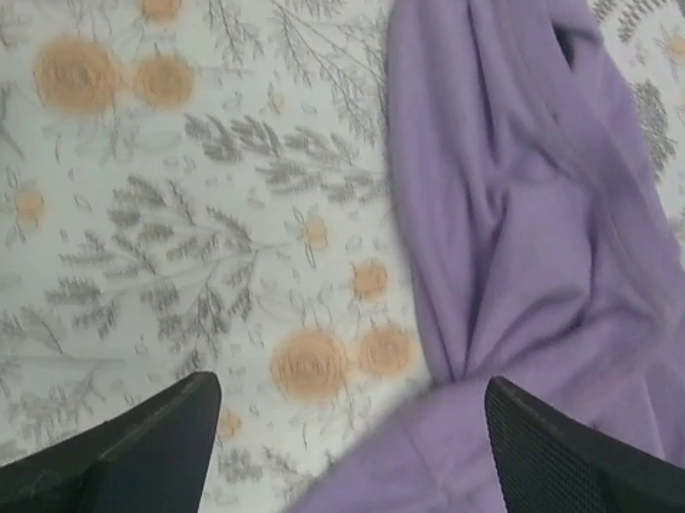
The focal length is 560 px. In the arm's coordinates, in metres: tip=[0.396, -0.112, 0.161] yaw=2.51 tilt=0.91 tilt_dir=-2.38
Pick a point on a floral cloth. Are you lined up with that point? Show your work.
Floral cloth: at (184, 211)
Where the gripper would land if lowered straight down: (289, 358)
Gap right in the picture ~ -0.054 m
Gap up in the picture ~ 0.073 m
Picture right, in the arm's axes = (cos(yaw), sin(yaw)) = (cos(2.51), sin(2.51)) = (-0.807, 0.590)
Picture up, in the arm's axes = (-sin(yaw), cos(yaw)) = (-0.590, -0.807)
Move = gap right * picture right + gap up * picture up = -0.054 * (-0.807, 0.590) + 0.073 * (-0.590, -0.807) = (0.001, -0.091) m
Goal = tip + move = (0.396, -0.112) + (0.001, -0.091) = (0.397, -0.203) m
Distance to move = sqrt(0.001**2 + (-0.091)**2) = 0.091 m
Lined up (within 0.02 m)? 0.091 >= 0.02, so no
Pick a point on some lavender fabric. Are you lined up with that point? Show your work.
Lavender fabric: at (553, 287)
Where the gripper would land if lowered straight down: (289, 358)
Gap right in the picture ~ 0.127 m
Gap up in the picture ~ 0.037 m
Picture right, in the arm's axes = (cos(yaw), sin(yaw)) = (cos(2.51), sin(2.51)) = (-0.807, 0.590)
Picture up, in the arm's axes = (-sin(yaw), cos(yaw)) = (-0.590, -0.807)
Move = gap right * picture right + gap up * picture up = 0.127 * (-0.807, 0.590) + 0.037 * (-0.590, -0.807) = (-0.124, 0.045) m
Goal = tip + move = (0.396, -0.112) + (-0.124, 0.045) = (0.272, -0.067) m
Distance to move = sqrt((-0.124)**2 + 0.045**2) = 0.132 m
Lined up (within 0.02 m)? 0.132 >= 0.02, so no
